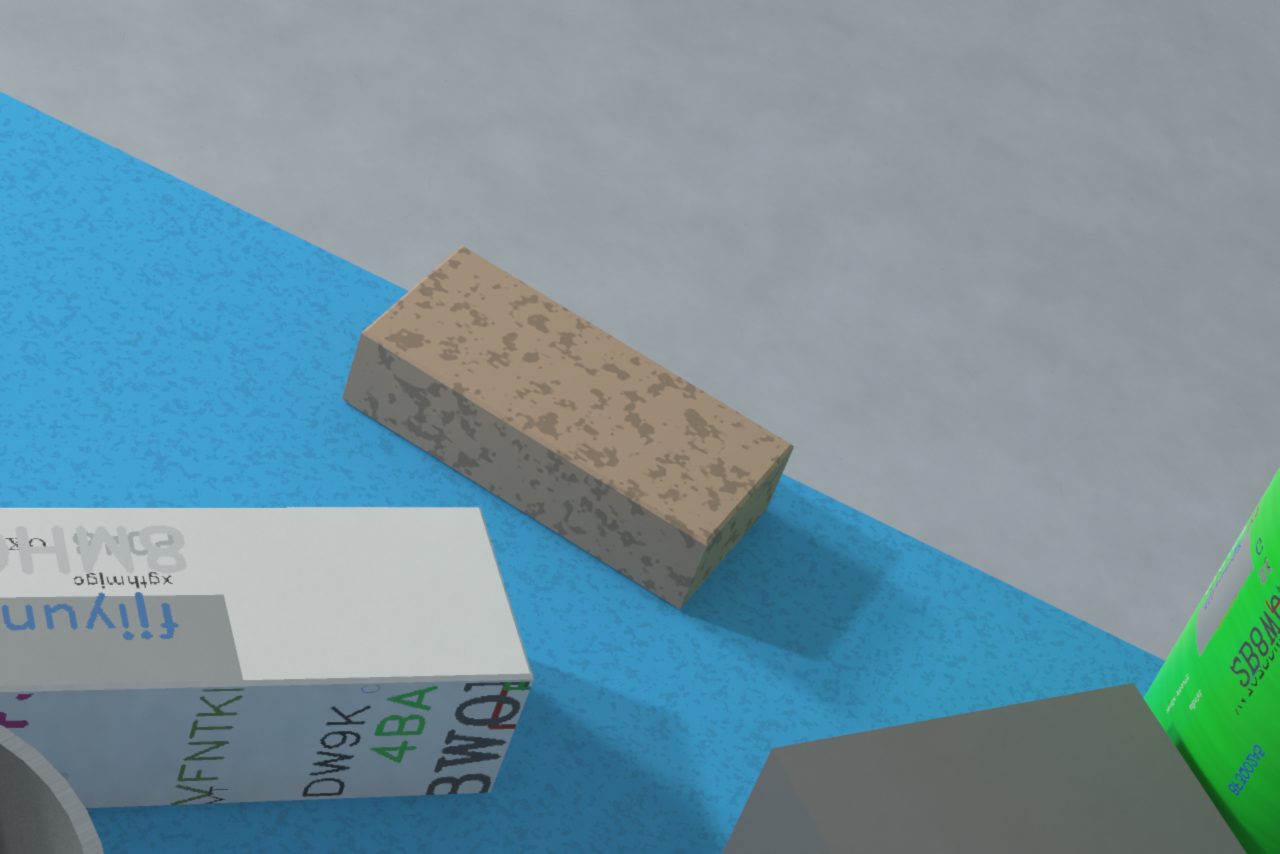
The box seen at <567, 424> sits 25.8 inches from the camera.
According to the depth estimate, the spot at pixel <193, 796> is 22.8 inches from the camera.
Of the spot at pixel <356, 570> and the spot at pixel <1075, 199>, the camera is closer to the spot at pixel <356, 570>.
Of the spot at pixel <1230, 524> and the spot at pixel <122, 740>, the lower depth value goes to the spot at pixel <122, 740>.
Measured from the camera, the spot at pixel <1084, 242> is 90.1 inches away.
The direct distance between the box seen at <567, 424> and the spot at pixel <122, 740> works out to 5.4 inches.
